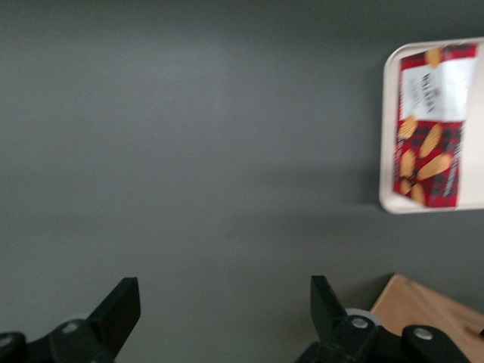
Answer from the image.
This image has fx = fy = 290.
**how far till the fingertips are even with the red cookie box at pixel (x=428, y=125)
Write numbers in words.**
Two hundred fifty-seven millimetres

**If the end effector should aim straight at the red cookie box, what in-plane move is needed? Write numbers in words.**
Right by two hundred sixty-eight millimetres, then up by ninety-three millimetres

